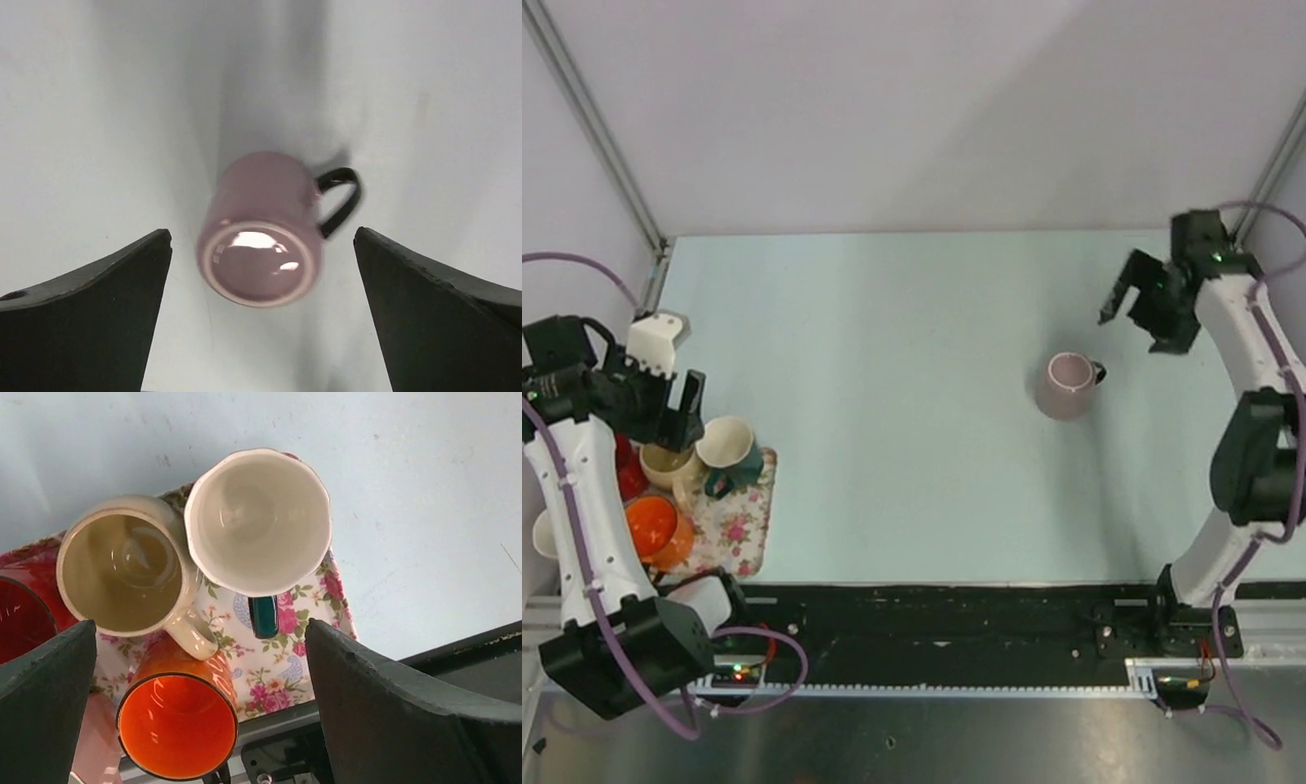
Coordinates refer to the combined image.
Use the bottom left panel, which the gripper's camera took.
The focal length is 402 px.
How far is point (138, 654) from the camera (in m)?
0.364
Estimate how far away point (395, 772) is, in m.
0.080
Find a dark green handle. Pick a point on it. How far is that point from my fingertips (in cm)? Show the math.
Where the fingertips would meet: pixel (200, 629), depth ≈ 14.9 cm
Dark green handle: pixel (264, 618), depth ≈ 25.3 cm
Forward = object depth − fingertip depth = 25.3 − 14.9 = 10.4 cm
Right of the fingertips ≈ 3.9 cm
Down from the fingertips ≈ 0.5 cm
Straight-line distance = √(forward² + right² + down²) = √(10.4² + 3.9² + 0.5²) = 11.1 cm
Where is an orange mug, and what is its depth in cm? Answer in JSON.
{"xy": [177, 727], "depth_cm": 33.7}
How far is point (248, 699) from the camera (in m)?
0.372
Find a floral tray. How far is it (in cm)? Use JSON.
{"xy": [289, 665], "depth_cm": 36.3}
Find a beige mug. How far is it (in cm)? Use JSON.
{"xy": [122, 567], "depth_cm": 33.9}
